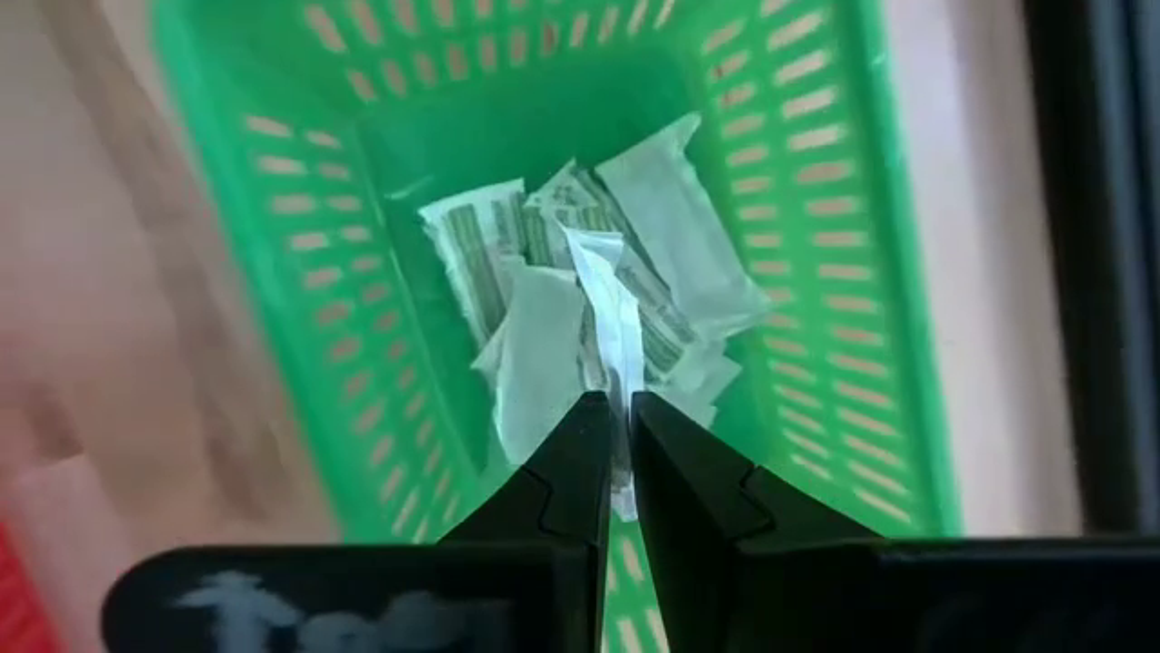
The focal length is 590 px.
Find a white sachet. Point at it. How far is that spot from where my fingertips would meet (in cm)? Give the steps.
Where the fingertips would meet: pixel (636, 427), depth: about 10.9 cm
White sachet: pixel (722, 302), depth: about 15.7 cm
Ahead = object depth - fingertip depth = 15.7 - 10.9 = 4.8 cm
Right of the fingertips: about 2.8 cm
Down from the fingertips: about -2.5 cm
Straight-line distance = sqrt(ahead^2 + right^2 + down^2) = sqrt(4.8^2 + 2.8^2 + (-2.5)^2) = 6.1 cm
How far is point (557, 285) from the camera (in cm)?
14.0
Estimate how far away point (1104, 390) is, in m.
0.179
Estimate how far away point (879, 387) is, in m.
0.125
